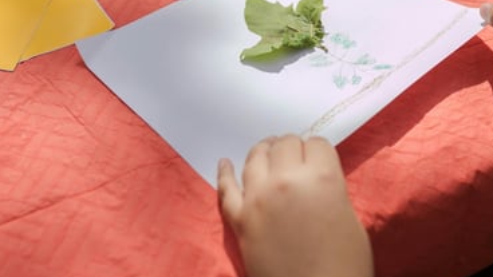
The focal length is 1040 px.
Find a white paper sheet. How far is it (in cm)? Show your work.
Location: (286, 91)
Endpoints: (113, 91), (474, 11)
Size in pixels = sqrt((474 - 113)**2 + (91 - 11)**2) = 370 px
True size ~ 30.9 cm
Depth = focal length * true size / size in pixels = 1040 * 30.9 / 370 = 86.9 cm
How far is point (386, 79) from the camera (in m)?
0.86
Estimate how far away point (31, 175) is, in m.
0.79
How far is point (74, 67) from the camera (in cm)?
85.9
